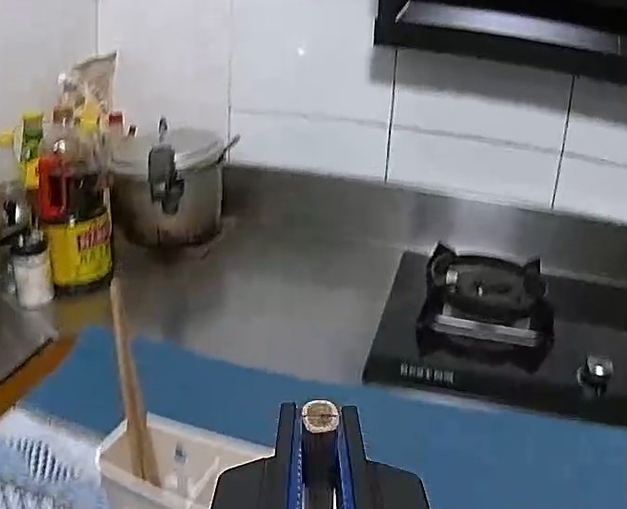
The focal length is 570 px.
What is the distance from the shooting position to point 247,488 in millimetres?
93

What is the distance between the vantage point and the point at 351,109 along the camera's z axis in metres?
1.059

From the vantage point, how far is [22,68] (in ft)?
3.053

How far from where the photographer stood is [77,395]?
0.601 metres

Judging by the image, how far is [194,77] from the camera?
1116 millimetres

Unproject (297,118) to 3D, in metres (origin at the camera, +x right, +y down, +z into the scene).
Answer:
(-0.030, -0.267, 1.094)

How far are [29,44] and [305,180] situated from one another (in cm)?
60.8

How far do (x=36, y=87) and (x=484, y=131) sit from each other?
85.5cm

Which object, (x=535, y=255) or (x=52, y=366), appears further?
(x=535, y=255)

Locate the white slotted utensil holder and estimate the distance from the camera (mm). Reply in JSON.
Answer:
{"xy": [142, 488], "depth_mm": 315}

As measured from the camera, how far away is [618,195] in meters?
0.970

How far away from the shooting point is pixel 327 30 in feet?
3.315

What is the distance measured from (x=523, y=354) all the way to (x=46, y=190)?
0.757 meters

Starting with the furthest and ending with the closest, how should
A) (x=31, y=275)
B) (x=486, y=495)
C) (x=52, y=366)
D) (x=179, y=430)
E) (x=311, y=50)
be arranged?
(x=311, y=50) → (x=31, y=275) → (x=52, y=366) → (x=486, y=495) → (x=179, y=430)

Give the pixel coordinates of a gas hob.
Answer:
(581, 354)

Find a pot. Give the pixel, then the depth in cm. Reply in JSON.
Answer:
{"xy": [165, 197], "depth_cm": 85.6}

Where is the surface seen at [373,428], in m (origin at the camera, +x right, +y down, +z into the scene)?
(0.063, 0.181, 0.574)

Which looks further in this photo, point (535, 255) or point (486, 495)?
point (535, 255)

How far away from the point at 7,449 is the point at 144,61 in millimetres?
875

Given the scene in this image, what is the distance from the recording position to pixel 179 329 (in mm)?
790
